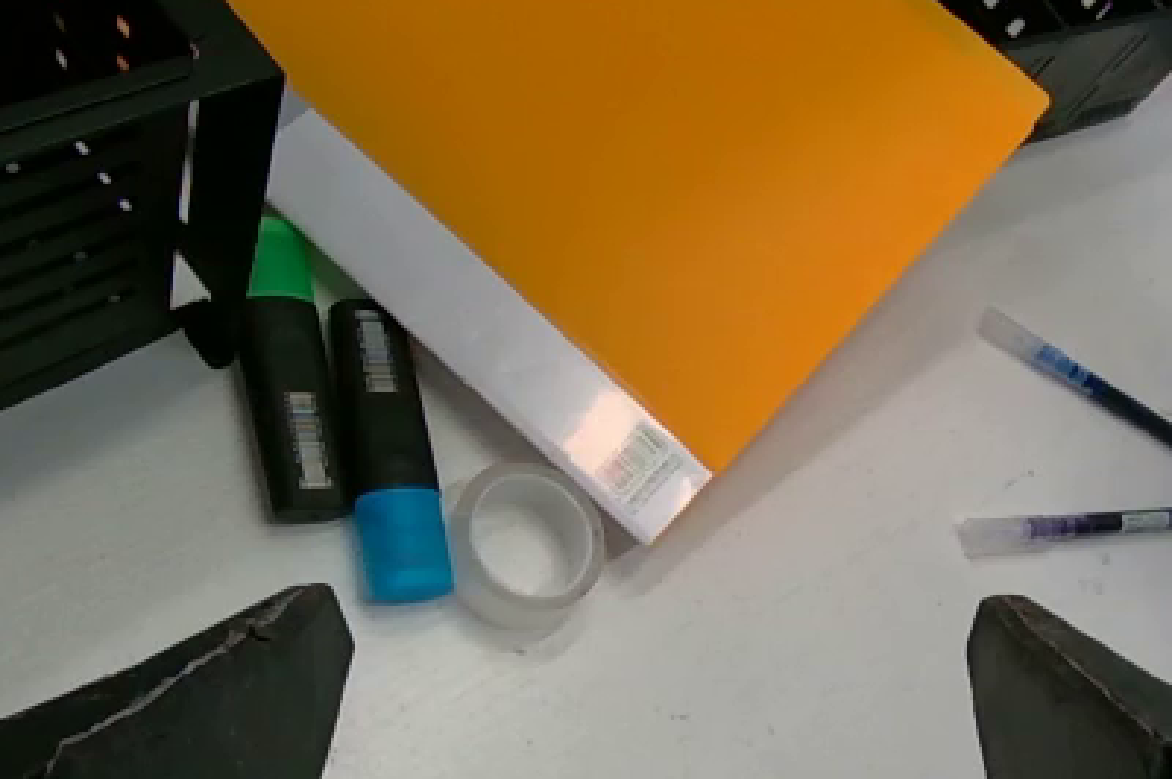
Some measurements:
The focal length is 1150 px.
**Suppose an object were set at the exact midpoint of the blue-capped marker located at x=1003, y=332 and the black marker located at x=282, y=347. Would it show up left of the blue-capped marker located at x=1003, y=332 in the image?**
Yes

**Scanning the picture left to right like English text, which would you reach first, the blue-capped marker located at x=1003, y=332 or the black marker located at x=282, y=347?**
The black marker

